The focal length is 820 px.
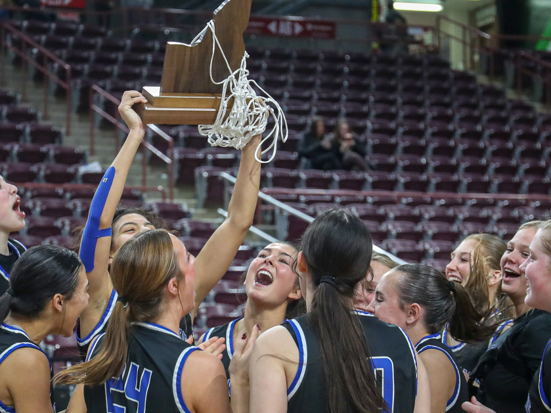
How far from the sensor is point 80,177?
9.37 metres

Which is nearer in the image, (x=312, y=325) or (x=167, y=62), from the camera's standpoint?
(x=312, y=325)

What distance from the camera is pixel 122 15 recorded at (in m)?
15.2

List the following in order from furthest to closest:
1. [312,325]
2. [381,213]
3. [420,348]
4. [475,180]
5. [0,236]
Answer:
[475,180]
[381,213]
[0,236]
[420,348]
[312,325]

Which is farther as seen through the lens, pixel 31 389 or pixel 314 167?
pixel 314 167

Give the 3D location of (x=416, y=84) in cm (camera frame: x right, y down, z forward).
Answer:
(246, -213, 1434)

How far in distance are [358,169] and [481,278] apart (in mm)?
7304

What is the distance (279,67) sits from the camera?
13.8 metres

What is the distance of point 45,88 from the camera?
11759 mm

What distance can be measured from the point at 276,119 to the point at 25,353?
1.03m

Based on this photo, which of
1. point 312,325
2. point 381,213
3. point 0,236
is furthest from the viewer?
point 381,213

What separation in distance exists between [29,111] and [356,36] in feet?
25.5

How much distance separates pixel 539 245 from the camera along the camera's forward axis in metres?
2.22

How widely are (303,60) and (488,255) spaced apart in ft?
39.1

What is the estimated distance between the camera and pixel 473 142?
12.1m

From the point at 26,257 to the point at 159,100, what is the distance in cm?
60

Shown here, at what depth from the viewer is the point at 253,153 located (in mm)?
2632

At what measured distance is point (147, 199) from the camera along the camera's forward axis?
9875 mm

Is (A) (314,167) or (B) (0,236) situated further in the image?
(A) (314,167)

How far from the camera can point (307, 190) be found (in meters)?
9.05

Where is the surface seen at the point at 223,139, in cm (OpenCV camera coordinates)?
(-16, -21, 259)

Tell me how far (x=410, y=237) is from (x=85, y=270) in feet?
21.0

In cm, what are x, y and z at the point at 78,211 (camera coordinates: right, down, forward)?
(-192, 5, 794)
